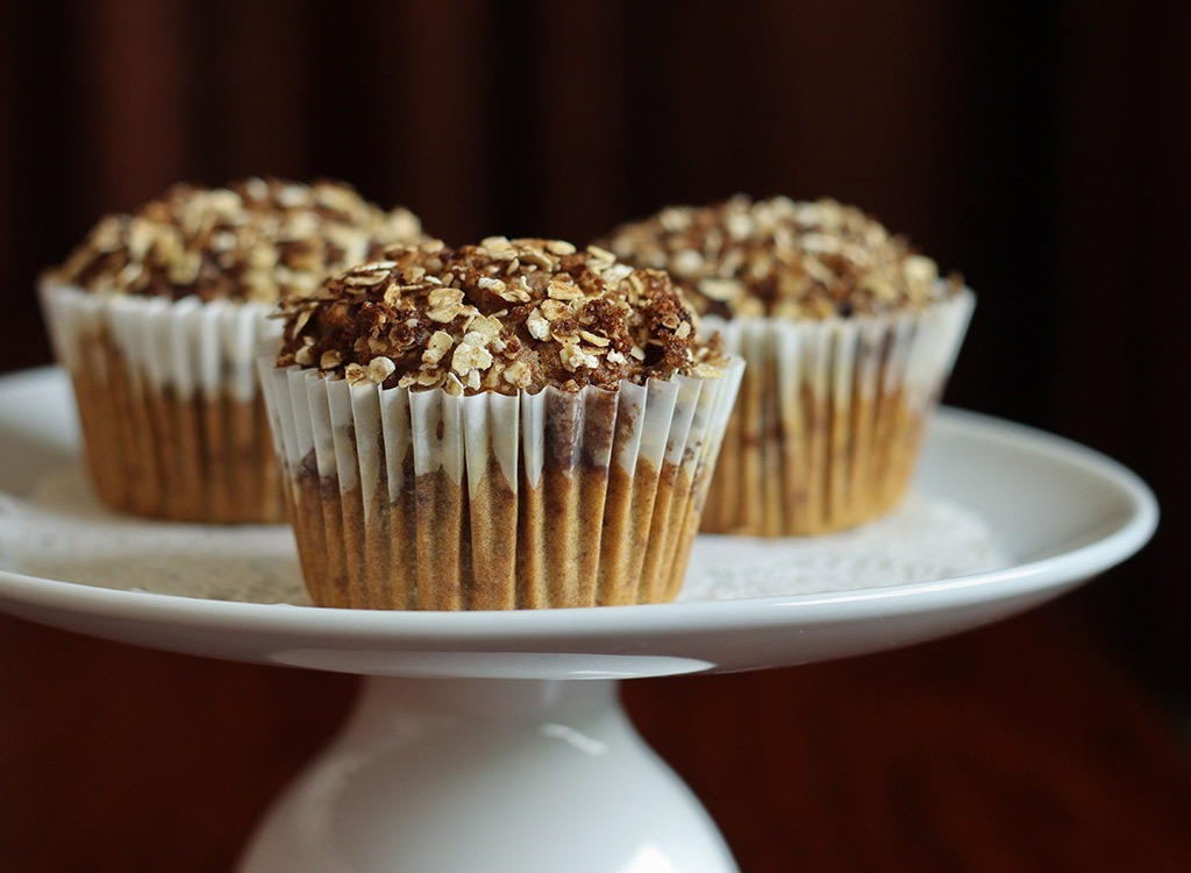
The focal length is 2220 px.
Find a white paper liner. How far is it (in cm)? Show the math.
Pixel: (496, 487)
Edge pixels: (292, 490), (703, 487)
Apparent size = √((703 - 292)² + (490 - 487)²) = 411 px
Physical size ≈ 5.9 cm
Distance = focal length × physical size / apparent size = 2220 × 5.9 / 411 = 31.9 cm
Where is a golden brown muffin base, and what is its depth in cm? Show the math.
Pixel: (499, 540)
Edge pixels: (299, 547), (696, 530)
Apparent size = √((696 - 299)² + (547 - 530)²) = 397 px
Physical size ≈ 5.7 cm
Distance = focal length × physical size / apparent size = 2220 × 5.7 / 397 = 31.9 cm
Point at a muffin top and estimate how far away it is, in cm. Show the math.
Pixel: (496, 320)
Edge pixels: (282, 317), (717, 338)
Apparent size = √((717 - 282)² + (338 - 317)²) = 436 px
Physical size ≈ 6.3 cm
Distance = focal length × physical size / apparent size = 2220 × 6.3 / 436 = 32.1 cm
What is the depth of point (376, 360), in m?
0.312
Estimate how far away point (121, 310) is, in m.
0.382
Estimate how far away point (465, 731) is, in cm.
34.1
